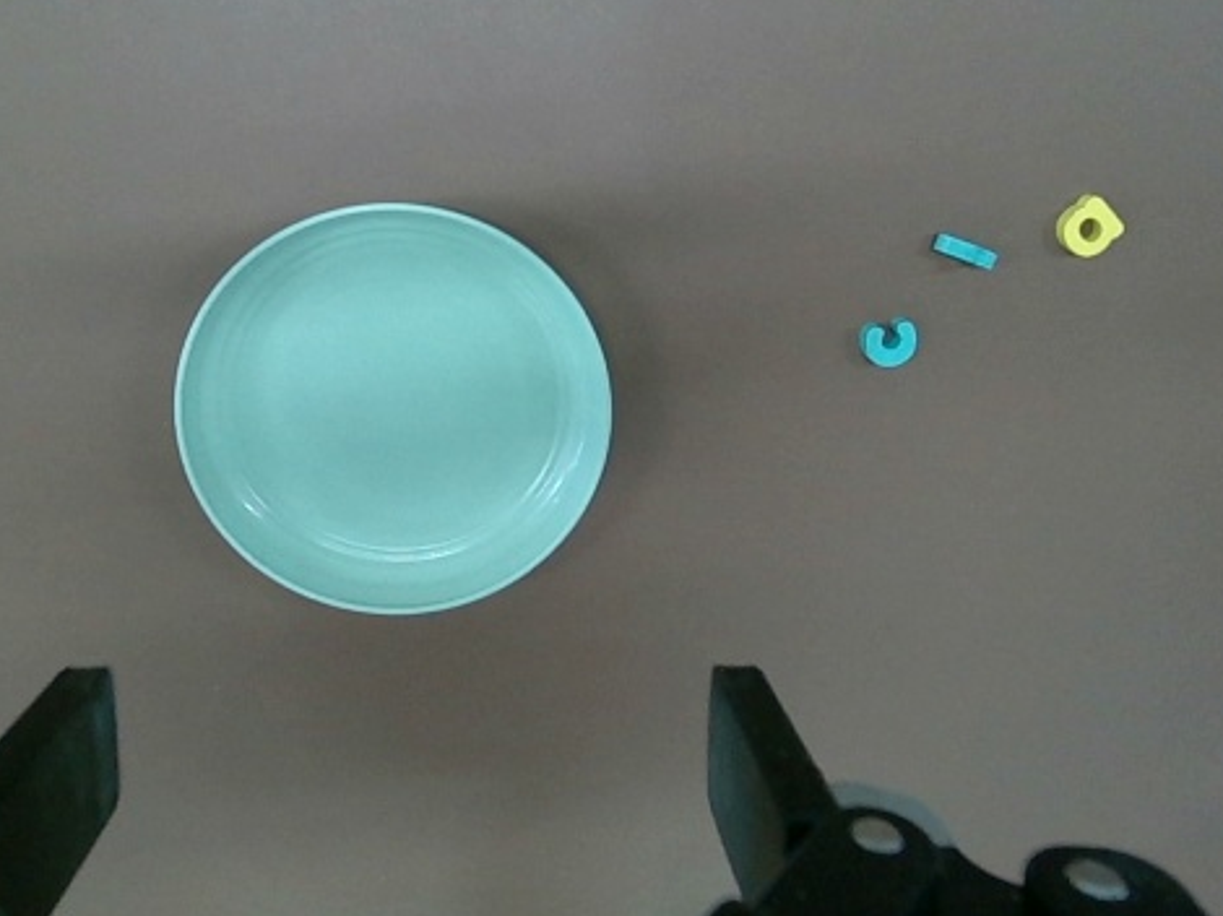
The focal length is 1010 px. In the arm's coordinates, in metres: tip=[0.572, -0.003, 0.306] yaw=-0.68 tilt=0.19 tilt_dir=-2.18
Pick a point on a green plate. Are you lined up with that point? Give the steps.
Green plate: pixel (394, 407)
Going straight down, the gripper lands at: (445, 260)
Offset right in the picture ~ -0.027 m
Offset up in the picture ~ -0.070 m
Picture right, in the arm's axes = (cos(yaw), sin(yaw)) = (cos(-0.68), sin(-0.68)) = (0.778, -0.629)
Picture up, in the arm's axes = (-sin(yaw), cos(yaw)) = (0.629, 0.778)
Move = offset right * picture right + offset up * picture up = -0.027 * (0.778, -0.629) + (-0.070) * (0.629, 0.778) = (-0.065, -0.037) m
Target = tip + move = (0.572, -0.003) + (-0.065, -0.037) = (0.507, -0.040) m
Length of the move = sqrt((-0.065)**2 + (-0.037)**2) = 0.075 m
Lined up (within 0.02 m)? 0.075 >= 0.02, so no
